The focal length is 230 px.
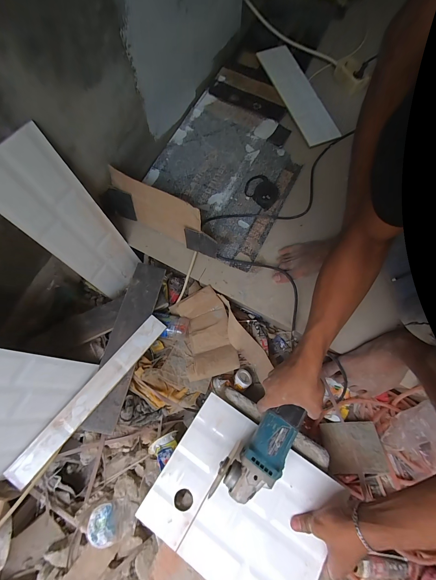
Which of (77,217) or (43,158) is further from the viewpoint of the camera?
(77,217)

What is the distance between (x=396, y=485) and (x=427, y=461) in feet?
0.286

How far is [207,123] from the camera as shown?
705 millimetres

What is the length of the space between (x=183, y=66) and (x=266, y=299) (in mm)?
932

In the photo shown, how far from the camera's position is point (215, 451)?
0.460 meters

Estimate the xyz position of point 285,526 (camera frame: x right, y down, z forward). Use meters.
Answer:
(0.123, 0.433, 0.425)

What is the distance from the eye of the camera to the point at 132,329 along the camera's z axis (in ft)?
1.861

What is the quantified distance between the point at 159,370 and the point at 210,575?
36.5cm

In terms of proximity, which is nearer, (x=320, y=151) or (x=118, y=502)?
(x=118, y=502)

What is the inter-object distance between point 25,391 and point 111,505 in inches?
11.90

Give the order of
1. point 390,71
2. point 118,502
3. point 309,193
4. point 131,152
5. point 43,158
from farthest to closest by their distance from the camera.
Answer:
1. point 309,193
2. point 131,152
3. point 118,502
4. point 43,158
5. point 390,71

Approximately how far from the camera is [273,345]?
0.646 m

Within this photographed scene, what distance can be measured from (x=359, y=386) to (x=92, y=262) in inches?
26.88

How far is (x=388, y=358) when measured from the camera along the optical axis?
503 millimetres

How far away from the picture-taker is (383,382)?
521 millimetres

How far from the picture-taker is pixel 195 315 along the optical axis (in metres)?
0.623

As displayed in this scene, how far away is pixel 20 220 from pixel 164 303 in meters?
0.334

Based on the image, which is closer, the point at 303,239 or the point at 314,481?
the point at 314,481

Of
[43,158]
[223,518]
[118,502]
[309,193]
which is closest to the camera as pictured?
[43,158]

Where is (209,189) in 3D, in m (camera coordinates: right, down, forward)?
(-0.023, -0.285, 0.658)

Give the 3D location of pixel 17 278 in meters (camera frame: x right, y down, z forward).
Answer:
(-0.399, -0.023, 0.466)

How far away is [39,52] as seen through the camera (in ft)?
1.027

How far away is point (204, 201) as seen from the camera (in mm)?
647
